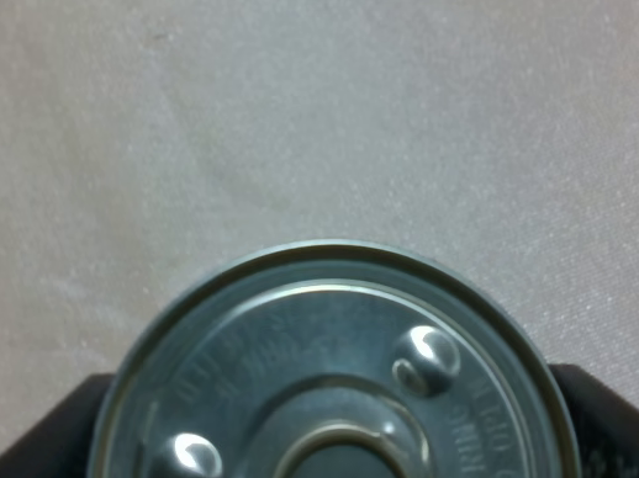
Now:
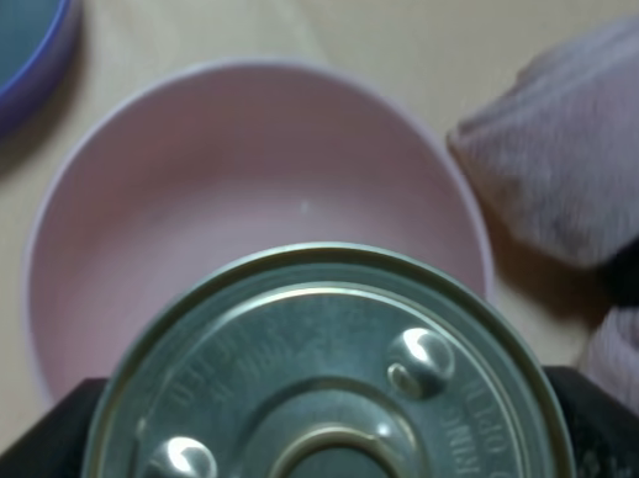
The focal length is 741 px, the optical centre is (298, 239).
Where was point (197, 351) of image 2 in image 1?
moved
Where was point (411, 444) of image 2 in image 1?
moved
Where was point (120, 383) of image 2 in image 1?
on the gripper
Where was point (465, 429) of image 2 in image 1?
moved
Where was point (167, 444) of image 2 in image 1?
moved
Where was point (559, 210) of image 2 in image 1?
out of view
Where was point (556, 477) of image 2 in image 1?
on the gripper
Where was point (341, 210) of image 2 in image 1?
out of view
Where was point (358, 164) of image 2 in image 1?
out of view
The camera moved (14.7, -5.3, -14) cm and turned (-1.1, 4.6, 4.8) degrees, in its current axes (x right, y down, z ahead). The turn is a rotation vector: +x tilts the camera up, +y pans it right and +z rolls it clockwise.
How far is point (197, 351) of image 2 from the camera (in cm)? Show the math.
Match in image 1: it moved, so can't triangulate
Estimated depth ~ 9.5 cm
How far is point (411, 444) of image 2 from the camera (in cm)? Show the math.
Match in image 1: it moved, so can't triangulate
Estimated depth ~ 9.3 cm
